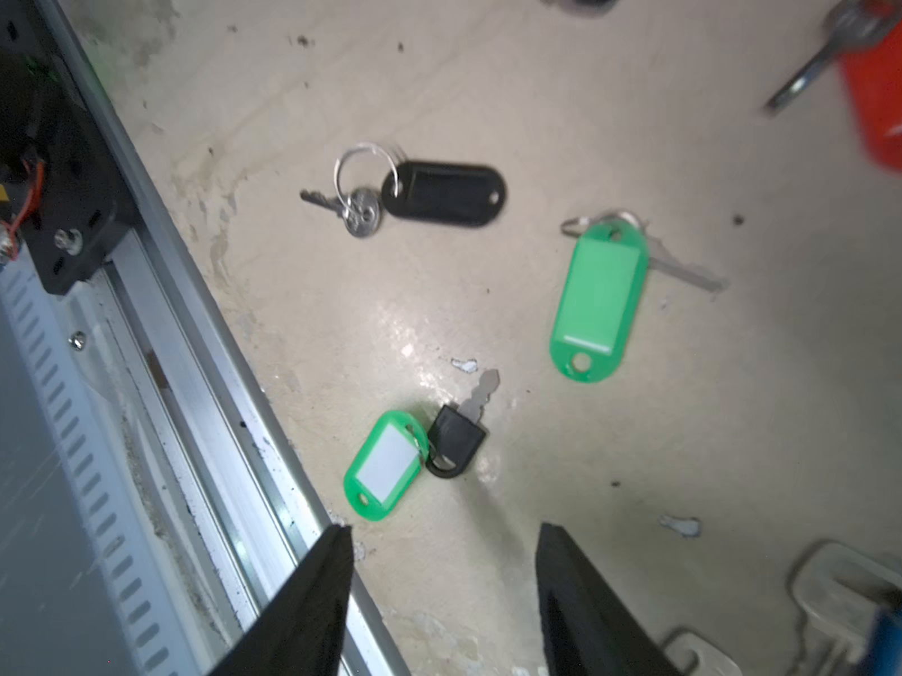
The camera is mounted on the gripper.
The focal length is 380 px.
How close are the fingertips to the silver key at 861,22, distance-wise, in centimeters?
Roughly 16.9 cm.

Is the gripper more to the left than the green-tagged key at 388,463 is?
No

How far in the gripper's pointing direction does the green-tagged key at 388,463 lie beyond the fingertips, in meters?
0.042 m from the fingertips.

